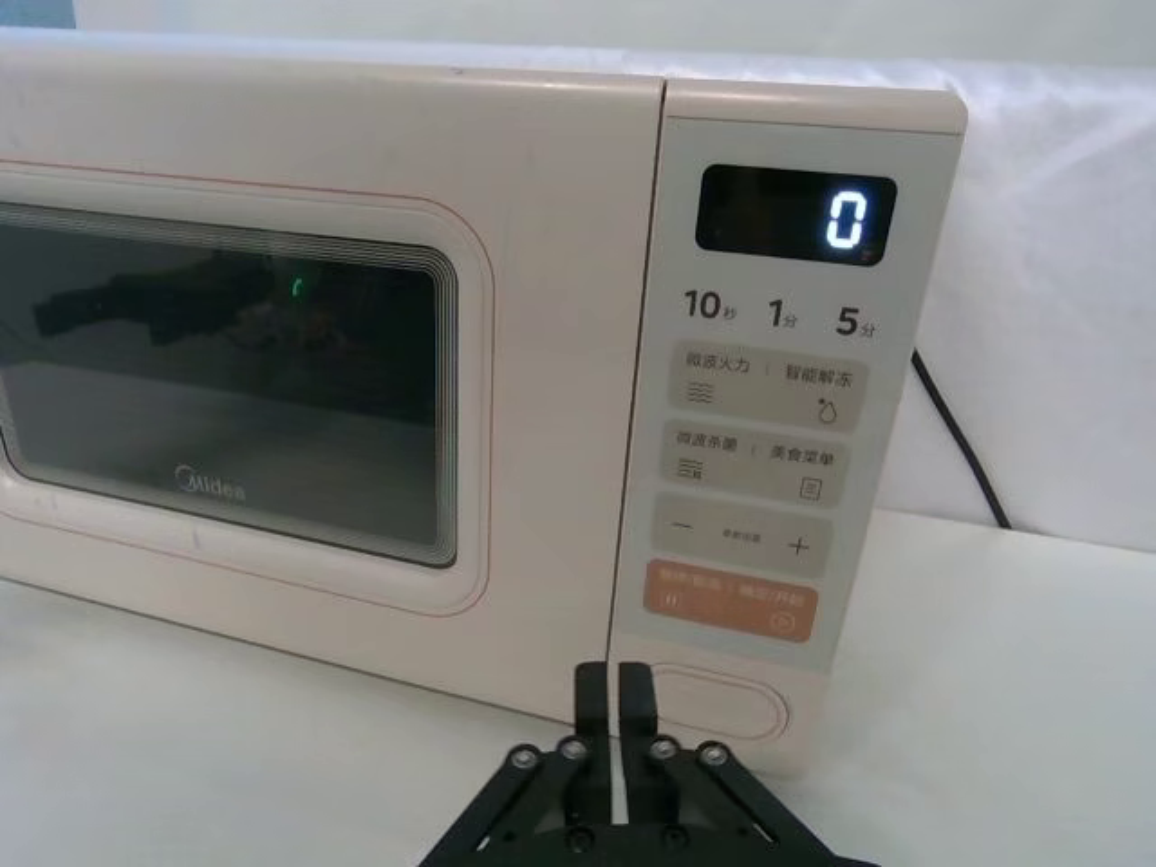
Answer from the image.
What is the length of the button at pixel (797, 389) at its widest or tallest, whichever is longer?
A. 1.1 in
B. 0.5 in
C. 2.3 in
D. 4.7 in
C. 2.3 in
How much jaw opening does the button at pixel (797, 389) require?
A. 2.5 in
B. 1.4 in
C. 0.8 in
C. 0.8 in
